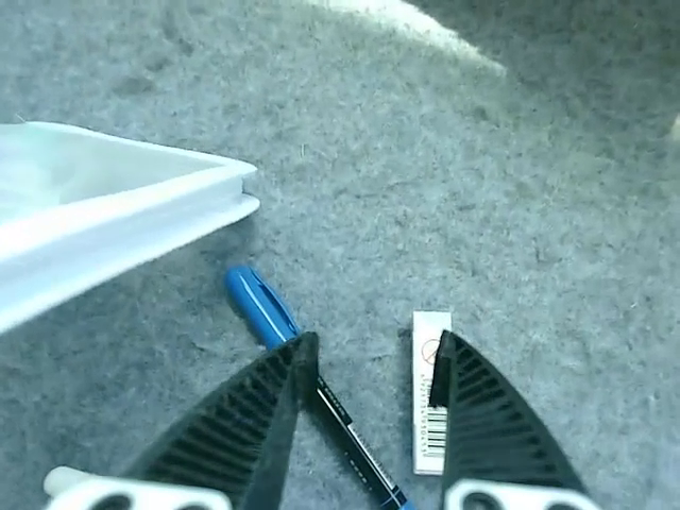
<question>Calculate the distance from the blue pen at pixel (260, 304) to point (477, 88).</question>
<answer>14.8 centimeters</answer>
<question>How far is point (333, 491) from point (374, 172)?</question>
<answer>13.7 centimeters</answer>
<question>How far is point (33, 350) from point (645, 279)?</question>
<answer>26.3 centimeters</answer>
<question>Which would the camera see as farther away: point (333, 491) or point (477, 88)?</question>
<answer>point (477, 88)</answer>
<question>How far is the blue pen at pixel (260, 304) from me, looking through this camera?</question>
<answer>19.7 centimeters</answer>
